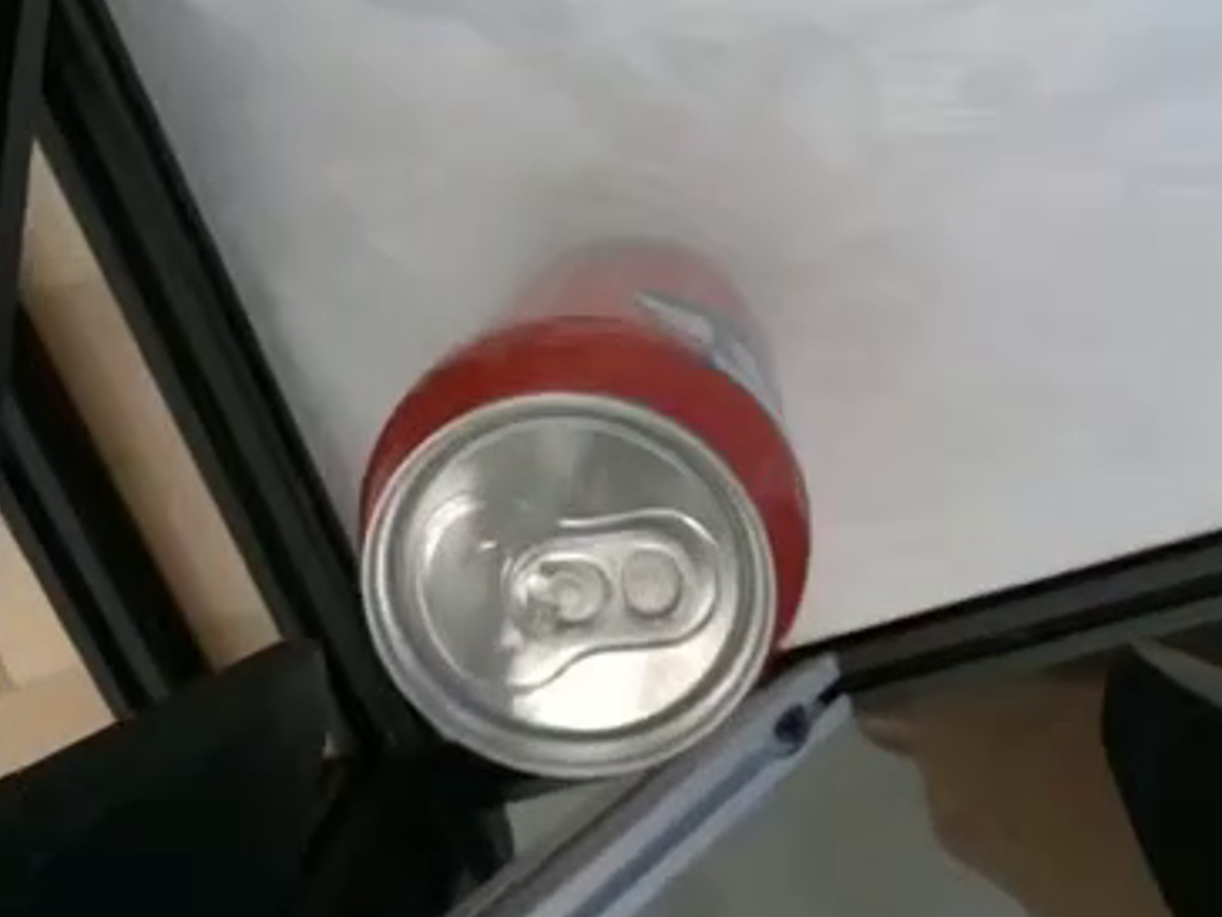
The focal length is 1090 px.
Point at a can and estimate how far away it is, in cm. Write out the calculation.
Pixel: (585, 485)
Edge pixels: (454, 354), (741, 696)
Apparent size = sqrt((741 - 454)^2 + (696 - 354)^2) = 446 px
Actual size: about 6.2 cm
Distance = focal length * actual size / apparent size = 1090 * 6.2 / 446 = 15.2 cm
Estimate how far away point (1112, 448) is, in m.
0.254
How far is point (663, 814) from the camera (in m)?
0.250
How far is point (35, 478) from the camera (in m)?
0.272
